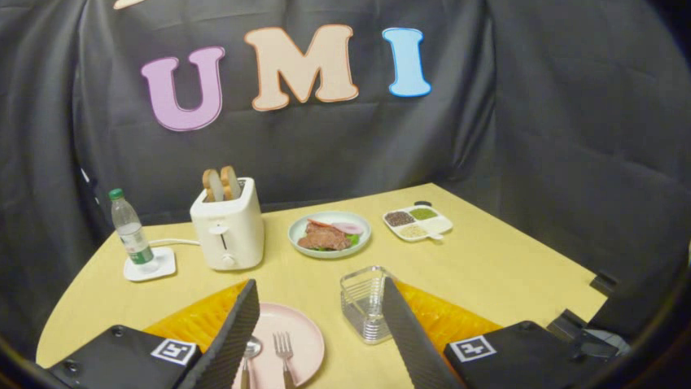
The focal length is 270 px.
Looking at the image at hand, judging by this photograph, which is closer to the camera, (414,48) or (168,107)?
(168,107)

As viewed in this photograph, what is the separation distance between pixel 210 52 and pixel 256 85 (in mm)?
210

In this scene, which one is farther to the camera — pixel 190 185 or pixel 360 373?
pixel 190 185

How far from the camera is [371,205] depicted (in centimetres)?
81.3

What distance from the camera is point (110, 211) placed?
712 mm

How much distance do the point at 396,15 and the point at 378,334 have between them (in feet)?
3.459

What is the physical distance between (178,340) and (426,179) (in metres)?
0.981

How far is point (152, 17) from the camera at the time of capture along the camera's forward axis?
0.517 metres

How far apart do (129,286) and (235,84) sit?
0.714 m

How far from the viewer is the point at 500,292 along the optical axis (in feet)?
1.341

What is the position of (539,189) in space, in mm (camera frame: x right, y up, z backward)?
(738, 8, -815)

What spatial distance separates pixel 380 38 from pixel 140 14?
2.931 ft

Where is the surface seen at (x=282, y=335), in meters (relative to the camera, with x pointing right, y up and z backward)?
(-0.093, -0.256, -0.354)

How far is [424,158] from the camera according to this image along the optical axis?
36.66 inches

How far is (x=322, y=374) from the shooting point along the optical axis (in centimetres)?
28.7

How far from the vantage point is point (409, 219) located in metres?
0.684

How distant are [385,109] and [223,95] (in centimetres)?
53.3

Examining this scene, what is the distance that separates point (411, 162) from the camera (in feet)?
3.037

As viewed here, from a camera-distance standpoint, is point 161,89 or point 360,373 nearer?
point 360,373

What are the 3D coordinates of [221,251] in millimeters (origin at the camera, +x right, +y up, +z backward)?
(-251, -139, -495)

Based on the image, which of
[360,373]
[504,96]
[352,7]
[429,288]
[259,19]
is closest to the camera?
[360,373]

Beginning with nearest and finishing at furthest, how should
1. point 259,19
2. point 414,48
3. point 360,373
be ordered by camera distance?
point 360,373, point 259,19, point 414,48

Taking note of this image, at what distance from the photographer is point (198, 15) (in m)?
0.572
